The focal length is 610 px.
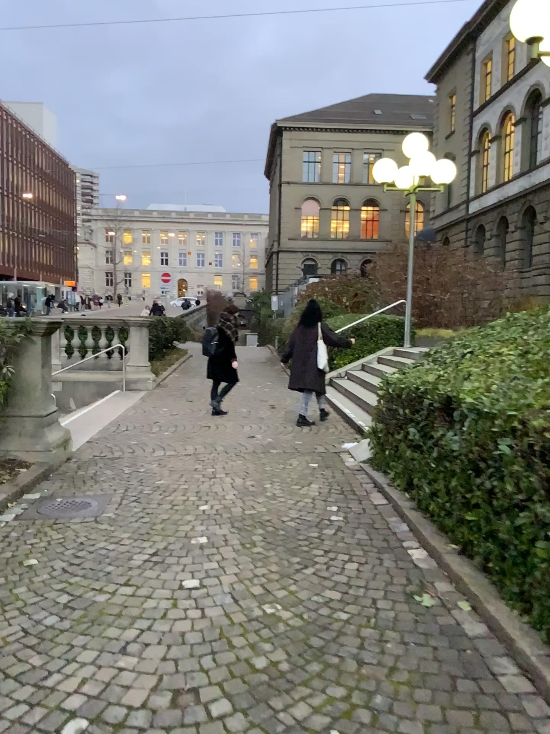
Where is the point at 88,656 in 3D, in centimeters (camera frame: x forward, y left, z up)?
(259, 79, -127)

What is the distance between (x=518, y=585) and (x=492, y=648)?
14.0 inches

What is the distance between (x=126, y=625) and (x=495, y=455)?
6.66ft

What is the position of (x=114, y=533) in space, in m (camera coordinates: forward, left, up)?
(4.00, 1.05, -1.15)

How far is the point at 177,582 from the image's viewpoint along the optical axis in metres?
3.28

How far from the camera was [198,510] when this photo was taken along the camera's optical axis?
4430 millimetres

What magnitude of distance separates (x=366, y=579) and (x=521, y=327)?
2.56m

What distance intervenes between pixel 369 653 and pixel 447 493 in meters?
1.42

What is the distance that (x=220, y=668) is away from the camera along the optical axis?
251 cm

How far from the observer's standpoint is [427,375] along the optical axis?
4.75 metres

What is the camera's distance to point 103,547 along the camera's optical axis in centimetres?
377

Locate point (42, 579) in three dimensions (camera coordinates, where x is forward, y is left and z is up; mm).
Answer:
(3357, 1279, -1219)

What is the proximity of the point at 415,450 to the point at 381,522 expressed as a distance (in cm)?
64

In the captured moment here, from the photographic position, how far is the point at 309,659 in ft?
8.43

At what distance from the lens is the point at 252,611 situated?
9.78 ft

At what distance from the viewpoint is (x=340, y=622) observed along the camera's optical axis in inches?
113

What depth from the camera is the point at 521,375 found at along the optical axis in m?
3.57
